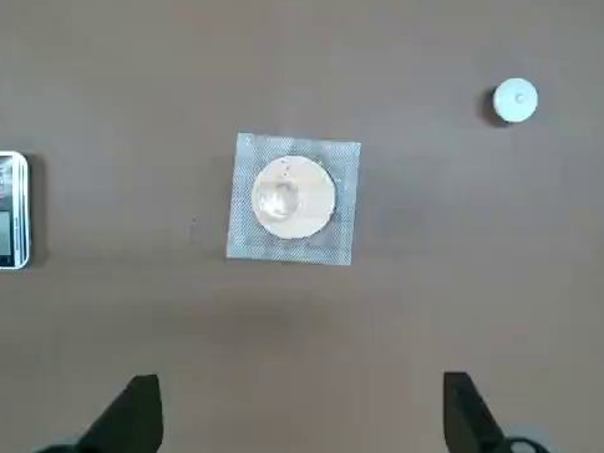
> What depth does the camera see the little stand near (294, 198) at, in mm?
477mm.
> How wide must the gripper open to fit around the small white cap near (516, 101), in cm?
5.2cm.
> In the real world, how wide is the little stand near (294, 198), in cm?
8.4cm.
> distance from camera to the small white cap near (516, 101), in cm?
56.8cm.
